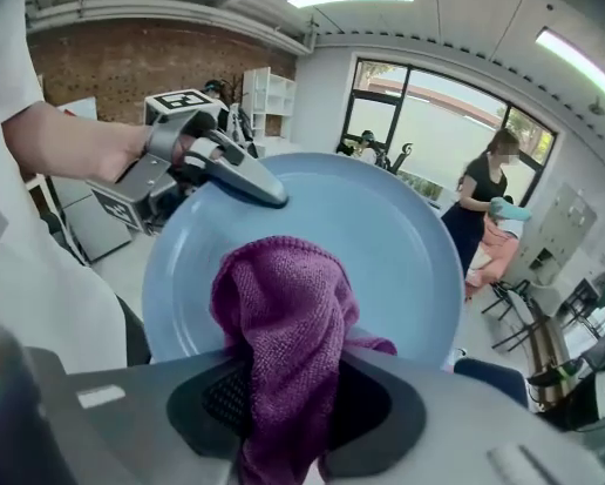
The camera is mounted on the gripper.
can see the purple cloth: Yes.
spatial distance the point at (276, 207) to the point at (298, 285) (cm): 11.3
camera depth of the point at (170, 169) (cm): 13.5
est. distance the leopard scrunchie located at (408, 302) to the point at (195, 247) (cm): Not in view.
